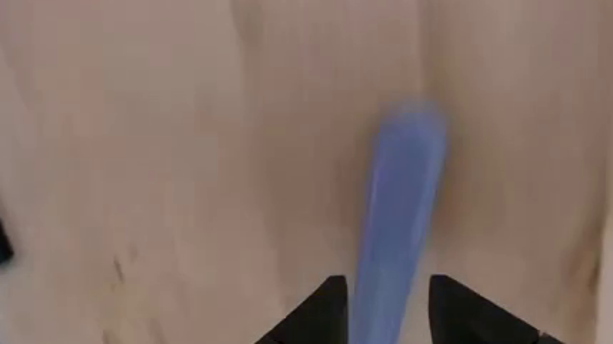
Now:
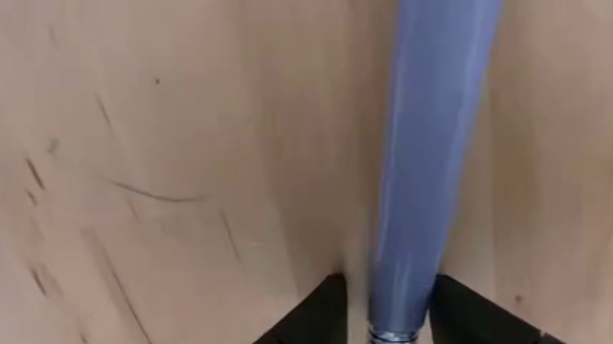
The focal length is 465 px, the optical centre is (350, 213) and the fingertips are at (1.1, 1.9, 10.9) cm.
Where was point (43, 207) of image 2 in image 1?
[125, 294]
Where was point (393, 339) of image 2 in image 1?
out of view
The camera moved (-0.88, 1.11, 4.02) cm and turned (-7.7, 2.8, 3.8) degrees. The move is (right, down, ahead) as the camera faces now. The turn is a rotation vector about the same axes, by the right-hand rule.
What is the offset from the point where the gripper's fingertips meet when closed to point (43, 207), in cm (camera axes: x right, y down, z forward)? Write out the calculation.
In image 1: (125, 294)
Lens distortion: small
With the camera's turn undone = (125, 294) rotated by (7.7, -2.8, -3.8) degrees = (104, 247)
Parallax in x = 104 - 43 = 61 px
Pixels from centre = 104 - 350 = -246 px
Depth = (focal length · move right - pixels from centre · move ahead) / parallax = (465 · (-0.88) - (-246) · 4.02) / 61 = (-409.2 - (-988.92)) / 61 = 579.72 / 61 = 9.5 cm
Right of the camera = (x - centre x) · depth / focal length = (43 - 350) · 9.5 / 465 = -6.3 cm
Down from the camera = (y - centre y) · depth / focal length = (207 - 213) · 9.5 / 465 = -0.1 cm
From the fingertips = (right, down, depth) - fingertips = (-6.3, -0.1, 9.5) - (1.1, 1.9, 10.9) = (-7.4, -2.0, -1.4) cm
Between the fingers? no
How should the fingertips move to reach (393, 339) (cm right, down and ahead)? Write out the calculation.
In image 1: out of view, so can't triangulate
Depth by eye ≈ 10.3 cm
Right of the camera = (x - centre x) · depth / focal length = (393 - 350) · 10.3 / 465 = 1.0 cm
Down from the camera = (y - centre y) · depth / focal length = (339 - 213) · 10.3 / 465 = 2.8 cm
From the fingertips = (right, down, depth) - fingertips = (1.0, 2.8, 10.3) - (1.1, 1.9, 10.9) = (-0.1, 0.9, -0.6) cm
Between the fingers? yes
